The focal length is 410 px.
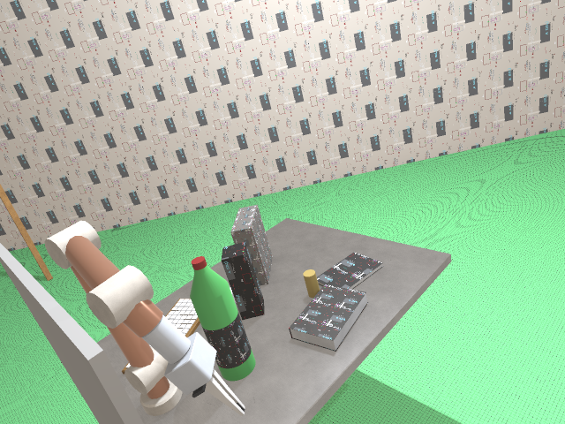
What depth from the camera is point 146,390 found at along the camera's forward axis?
88.2 cm

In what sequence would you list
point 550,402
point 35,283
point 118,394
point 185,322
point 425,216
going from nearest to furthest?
1. point 118,394
2. point 35,283
3. point 185,322
4. point 550,402
5. point 425,216

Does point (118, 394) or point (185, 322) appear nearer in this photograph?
point (118, 394)

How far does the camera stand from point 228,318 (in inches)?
35.35

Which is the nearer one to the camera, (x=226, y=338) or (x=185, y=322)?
(x=226, y=338)

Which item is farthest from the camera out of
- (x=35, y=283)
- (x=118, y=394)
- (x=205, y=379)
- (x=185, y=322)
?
(x=185, y=322)

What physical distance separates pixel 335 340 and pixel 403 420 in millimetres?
705

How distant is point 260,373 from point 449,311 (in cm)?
121.8

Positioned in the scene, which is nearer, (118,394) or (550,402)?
(118,394)

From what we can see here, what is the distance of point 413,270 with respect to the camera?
117.6cm

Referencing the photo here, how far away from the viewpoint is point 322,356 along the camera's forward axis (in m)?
0.96

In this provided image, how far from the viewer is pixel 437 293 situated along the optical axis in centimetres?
199.0

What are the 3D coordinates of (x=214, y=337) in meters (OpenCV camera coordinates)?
(-0.153, 0.281, 0.908)

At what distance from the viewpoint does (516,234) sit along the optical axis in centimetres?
227.4

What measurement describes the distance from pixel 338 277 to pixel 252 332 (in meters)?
0.30

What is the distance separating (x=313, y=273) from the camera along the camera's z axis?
3.776 ft

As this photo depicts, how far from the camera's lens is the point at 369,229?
2.73 meters

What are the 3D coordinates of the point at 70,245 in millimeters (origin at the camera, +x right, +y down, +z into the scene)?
(-403, 63, 772)

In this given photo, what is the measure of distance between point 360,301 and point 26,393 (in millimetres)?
1919

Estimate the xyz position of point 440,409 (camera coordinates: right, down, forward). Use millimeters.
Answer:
(558, 699, 1441)

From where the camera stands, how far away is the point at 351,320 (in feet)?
3.37

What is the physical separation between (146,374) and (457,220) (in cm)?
220.2

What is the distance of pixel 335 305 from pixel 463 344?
2.993ft
